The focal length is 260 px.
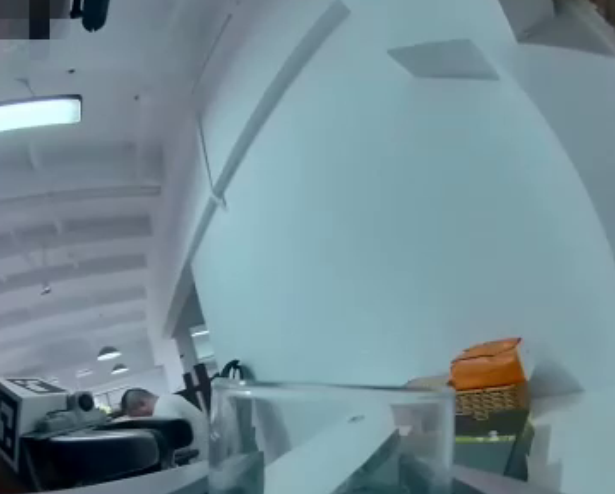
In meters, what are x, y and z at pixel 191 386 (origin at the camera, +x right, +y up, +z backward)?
(-1.646, -1.803, -3.039)

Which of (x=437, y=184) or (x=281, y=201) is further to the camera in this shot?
(x=281, y=201)

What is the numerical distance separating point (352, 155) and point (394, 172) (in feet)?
0.584

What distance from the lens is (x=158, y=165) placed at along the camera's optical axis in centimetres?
279.8

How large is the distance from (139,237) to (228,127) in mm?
2870

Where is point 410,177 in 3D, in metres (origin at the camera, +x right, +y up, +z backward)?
(0.267, 0.194, -0.677)

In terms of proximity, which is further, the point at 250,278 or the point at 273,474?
the point at 250,278

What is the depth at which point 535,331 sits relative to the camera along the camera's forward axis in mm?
409

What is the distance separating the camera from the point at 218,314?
1.818 metres

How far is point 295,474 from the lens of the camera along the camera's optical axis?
0.058 m

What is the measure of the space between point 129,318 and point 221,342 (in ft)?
14.127

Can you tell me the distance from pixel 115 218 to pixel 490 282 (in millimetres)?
4228

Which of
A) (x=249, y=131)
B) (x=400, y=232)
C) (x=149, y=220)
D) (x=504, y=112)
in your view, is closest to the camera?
(x=504, y=112)

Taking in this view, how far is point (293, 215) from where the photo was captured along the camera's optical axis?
1.071 metres

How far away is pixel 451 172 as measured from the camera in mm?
588

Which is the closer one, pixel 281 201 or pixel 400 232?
pixel 400 232

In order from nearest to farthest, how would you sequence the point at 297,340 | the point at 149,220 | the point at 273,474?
1. the point at 273,474
2. the point at 297,340
3. the point at 149,220

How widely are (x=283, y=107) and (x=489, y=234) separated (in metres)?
0.978

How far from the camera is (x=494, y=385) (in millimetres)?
362

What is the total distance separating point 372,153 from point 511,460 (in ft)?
2.600

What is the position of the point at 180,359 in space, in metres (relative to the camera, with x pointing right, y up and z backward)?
(-2.217, -1.793, -3.928)

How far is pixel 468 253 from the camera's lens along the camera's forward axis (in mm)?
547

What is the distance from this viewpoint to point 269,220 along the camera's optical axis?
47.65 inches
